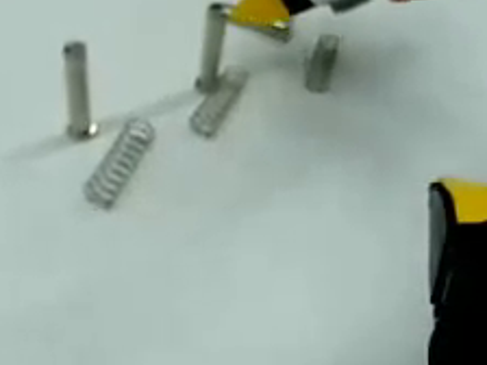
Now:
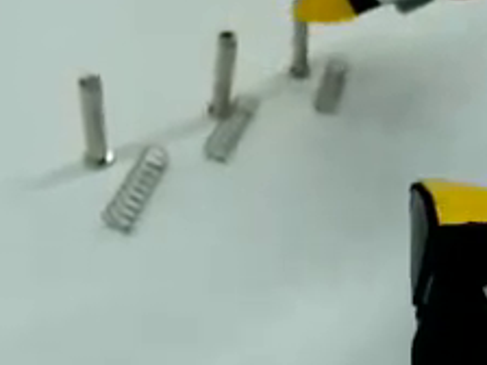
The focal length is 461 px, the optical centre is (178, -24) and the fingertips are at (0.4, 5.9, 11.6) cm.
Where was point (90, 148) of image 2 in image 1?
[73, 120]
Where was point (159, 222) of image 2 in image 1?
[144, 199]
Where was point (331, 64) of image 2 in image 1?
[323, 40]
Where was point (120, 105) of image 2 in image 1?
[105, 75]
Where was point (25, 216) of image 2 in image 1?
[7, 191]
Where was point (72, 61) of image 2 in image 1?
[57, 29]
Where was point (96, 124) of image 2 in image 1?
[80, 95]
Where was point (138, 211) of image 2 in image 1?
[121, 186]
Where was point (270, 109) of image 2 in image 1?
[259, 84]
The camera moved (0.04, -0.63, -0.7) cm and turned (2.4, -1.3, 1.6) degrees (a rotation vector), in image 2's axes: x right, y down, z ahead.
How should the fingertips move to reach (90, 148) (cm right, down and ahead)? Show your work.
In image 1: (73, 120)
Lens distortion: too large to triangulate
Depth by eye ≈ 23.5 cm
Right of the camera ≈ -4.8 cm
Down from the camera ≈ 9.4 cm
Offset = (right, down, depth) − fingertips = (-4.8, 9.4, 23.5) − (0.4, 5.9, 11.6) = (-5.2, 3.5, 11.9) cm
Between the fingers? no
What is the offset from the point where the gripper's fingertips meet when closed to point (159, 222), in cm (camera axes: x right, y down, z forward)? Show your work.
In image 1: (144, 199)
Lens distortion: too large to triangulate
Depth by eye ≈ 20.7 cm
Right of the camera ≈ -1.0 cm
Down from the camera ≈ 12.3 cm
Offset = (right, down, depth) − fingertips = (-1.0, 12.3, 20.7) − (0.4, 5.9, 11.6) = (-1.4, 6.4, 9.1) cm
Between the fingers? no
